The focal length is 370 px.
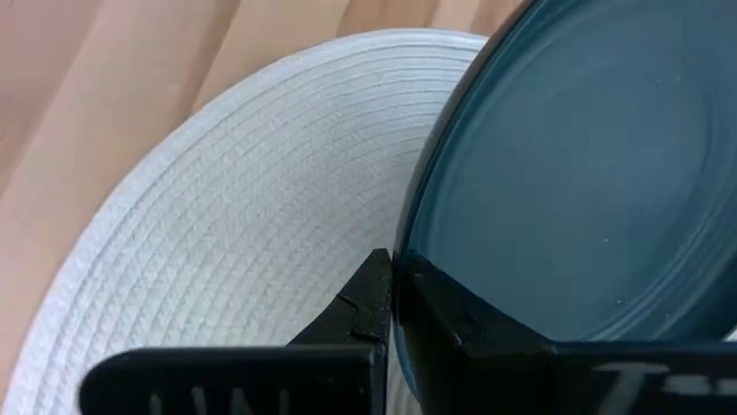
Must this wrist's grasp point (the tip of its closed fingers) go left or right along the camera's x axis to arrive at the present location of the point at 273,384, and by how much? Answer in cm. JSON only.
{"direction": "left", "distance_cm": 2.0}

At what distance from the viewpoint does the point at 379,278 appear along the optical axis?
86 mm

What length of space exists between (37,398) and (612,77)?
0.215 metres

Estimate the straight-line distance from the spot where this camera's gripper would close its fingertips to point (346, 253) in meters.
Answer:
0.057

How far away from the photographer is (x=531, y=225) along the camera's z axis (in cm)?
12.3

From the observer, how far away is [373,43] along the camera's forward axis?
0.578 feet

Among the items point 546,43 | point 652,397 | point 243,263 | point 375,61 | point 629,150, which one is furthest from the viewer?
point 375,61

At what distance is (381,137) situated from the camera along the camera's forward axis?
172 mm

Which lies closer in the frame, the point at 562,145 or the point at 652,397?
the point at 652,397

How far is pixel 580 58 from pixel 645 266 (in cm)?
9.0

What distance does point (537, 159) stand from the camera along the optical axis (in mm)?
115

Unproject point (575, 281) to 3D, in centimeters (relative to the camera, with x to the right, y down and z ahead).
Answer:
(7.5, 2.7, 13.6)

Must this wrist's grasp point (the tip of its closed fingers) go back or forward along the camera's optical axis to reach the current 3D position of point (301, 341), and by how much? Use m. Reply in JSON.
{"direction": "back", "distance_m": 0.051}

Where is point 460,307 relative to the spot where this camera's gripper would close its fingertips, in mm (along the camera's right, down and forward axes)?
(7, 1, -37)

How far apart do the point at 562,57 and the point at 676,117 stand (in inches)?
2.17

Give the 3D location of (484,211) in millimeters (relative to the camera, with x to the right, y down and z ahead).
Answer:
(35, 1, 115)

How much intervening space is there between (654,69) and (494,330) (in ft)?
0.351

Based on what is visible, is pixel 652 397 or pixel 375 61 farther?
pixel 375 61

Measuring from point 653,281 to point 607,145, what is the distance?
2.68 inches

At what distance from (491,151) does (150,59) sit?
0.137 metres

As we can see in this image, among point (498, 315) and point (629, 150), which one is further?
point (629, 150)

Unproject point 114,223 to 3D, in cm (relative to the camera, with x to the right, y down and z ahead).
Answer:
(-9.5, 0.6, 13.8)

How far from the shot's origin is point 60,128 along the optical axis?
0.450 ft

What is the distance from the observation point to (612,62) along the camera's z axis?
0.362 ft

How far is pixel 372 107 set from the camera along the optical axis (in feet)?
0.567

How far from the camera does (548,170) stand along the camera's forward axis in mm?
118

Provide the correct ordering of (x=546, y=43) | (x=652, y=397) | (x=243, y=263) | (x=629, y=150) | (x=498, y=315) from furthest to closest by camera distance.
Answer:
(x=243, y=263), (x=629, y=150), (x=546, y=43), (x=498, y=315), (x=652, y=397)
